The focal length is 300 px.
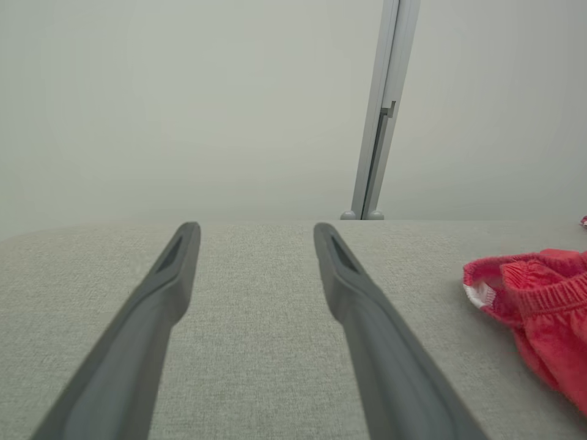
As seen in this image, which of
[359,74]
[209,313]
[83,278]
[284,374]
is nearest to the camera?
[284,374]

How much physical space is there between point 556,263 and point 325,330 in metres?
0.18

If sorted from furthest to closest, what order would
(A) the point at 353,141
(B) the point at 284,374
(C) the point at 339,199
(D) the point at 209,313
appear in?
1. (C) the point at 339,199
2. (A) the point at 353,141
3. (D) the point at 209,313
4. (B) the point at 284,374

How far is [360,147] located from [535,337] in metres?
0.54

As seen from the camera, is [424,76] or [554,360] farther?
[424,76]

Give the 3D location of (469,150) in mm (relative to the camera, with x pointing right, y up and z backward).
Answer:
(410, 162, -722)

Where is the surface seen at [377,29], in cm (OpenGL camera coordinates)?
(16.5, 37.4, -58.1)

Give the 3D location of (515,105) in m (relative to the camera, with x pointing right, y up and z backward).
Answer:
(0.493, 0.255, -0.682)

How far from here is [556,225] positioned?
48.7cm

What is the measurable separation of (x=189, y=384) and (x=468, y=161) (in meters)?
0.77

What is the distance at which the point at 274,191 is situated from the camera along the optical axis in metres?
0.71

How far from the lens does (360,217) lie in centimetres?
78.4

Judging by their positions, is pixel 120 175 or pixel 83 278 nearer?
pixel 83 278

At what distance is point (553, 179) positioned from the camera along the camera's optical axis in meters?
0.78

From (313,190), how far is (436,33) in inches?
15.88

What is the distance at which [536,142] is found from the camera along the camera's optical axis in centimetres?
72.9

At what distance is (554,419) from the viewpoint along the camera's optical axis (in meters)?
0.20

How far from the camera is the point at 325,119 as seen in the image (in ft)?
2.13

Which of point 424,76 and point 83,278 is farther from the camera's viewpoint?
point 424,76

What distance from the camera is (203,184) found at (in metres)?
0.69

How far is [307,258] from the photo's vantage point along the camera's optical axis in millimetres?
347

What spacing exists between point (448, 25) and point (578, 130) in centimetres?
42.7

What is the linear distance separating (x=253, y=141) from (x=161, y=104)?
20.8 cm
